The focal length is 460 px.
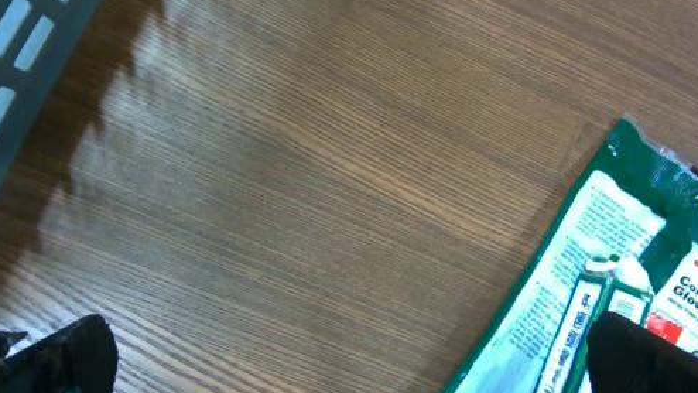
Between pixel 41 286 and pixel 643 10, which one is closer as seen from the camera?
pixel 41 286

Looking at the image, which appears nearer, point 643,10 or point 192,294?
point 192,294

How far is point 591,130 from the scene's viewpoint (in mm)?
285

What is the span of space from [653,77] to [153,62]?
31.3cm

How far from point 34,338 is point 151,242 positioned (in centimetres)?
8.0

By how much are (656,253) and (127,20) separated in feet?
1.11

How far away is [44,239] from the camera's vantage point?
25.5 cm

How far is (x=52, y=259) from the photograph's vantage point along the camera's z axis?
0.26 metres

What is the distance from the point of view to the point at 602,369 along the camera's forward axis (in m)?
0.09

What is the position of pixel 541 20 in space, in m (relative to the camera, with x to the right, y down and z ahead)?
(0.123, -0.112, 0.286)

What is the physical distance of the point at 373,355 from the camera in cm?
26.8

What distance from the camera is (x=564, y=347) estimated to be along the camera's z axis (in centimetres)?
25.5

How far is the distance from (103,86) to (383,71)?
0.16m

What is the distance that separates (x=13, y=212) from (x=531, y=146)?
0.993ft

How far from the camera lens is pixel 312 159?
10.59 inches

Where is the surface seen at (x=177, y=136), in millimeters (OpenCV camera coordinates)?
(-98, -35, 263)

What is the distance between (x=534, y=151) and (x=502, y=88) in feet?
0.14

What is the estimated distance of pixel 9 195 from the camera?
25.5cm

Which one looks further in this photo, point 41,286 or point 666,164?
point 666,164

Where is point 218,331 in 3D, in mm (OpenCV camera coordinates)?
(-73, 75, 261)

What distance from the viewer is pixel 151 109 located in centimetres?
26.3
